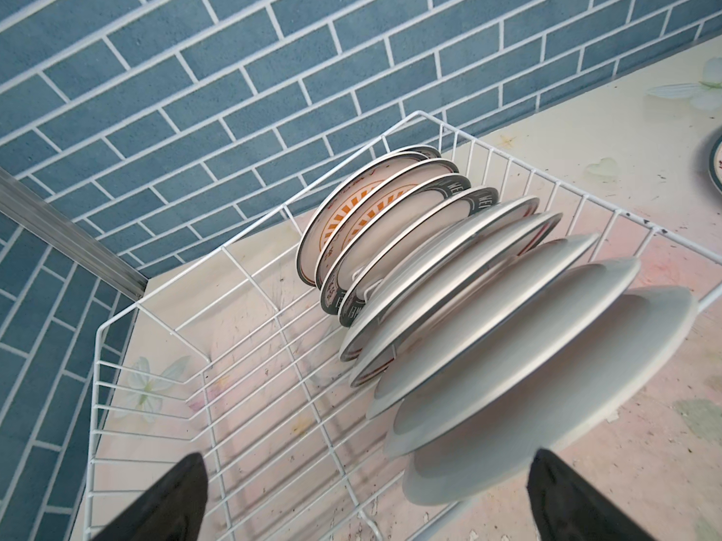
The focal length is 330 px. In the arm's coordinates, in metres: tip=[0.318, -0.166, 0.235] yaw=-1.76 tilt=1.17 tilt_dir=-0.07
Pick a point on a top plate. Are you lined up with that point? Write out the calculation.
Top plate: pixel (379, 169)
Spot straight below the gripper: (440, 527)
Error right in the image ≈ -0.003 m
Error up in the image ≈ 0.233 m
Image right, in the arm's axes = (cos(yaw), sin(yaw)) = (cos(-1.76), sin(-1.76)) = (-0.188, -0.982)
Image up, in the arm's axes = (-sin(yaw), cos(yaw)) = (0.982, -0.188)
Move = error right * image right + error up * image up = -0.003 * (-0.188, -0.982) + 0.233 * (0.982, -0.188) = (0.229, -0.041) m
Goal = tip + move = (0.318, -0.166) + (0.229, -0.041) = (0.547, -0.207) m
Length of the move = sqrt(0.229^2 + (-0.041)^2) = 0.233 m
Lined up (within 0.02 m)? 0.233 >= 0.02, so no
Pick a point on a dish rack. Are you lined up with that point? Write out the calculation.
Dish rack: pixel (262, 404)
Spot straight below the gripper: (440, 527)
Error right in the image ≈ -0.187 m
Error up in the image ≈ 0.115 m
Image right, in the arm's axes = (cos(yaw), sin(yaw)) = (cos(-1.76), sin(-1.76)) = (-0.188, -0.982)
Image up, in the arm's axes = (-sin(yaw), cos(yaw)) = (0.982, -0.188)
Move = error right * image right + error up * image up = -0.187 * (-0.188, -0.982) + 0.115 * (0.982, -0.188) = (0.148, 0.162) m
Goal = tip + move = (0.318, -0.166) + (0.148, 0.162) = (0.466, -0.004) m
Length of the move = sqrt(0.148^2 + 0.162^2) = 0.219 m
Lined up (within 0.02 m)? 0.219 >= 0.02, so no
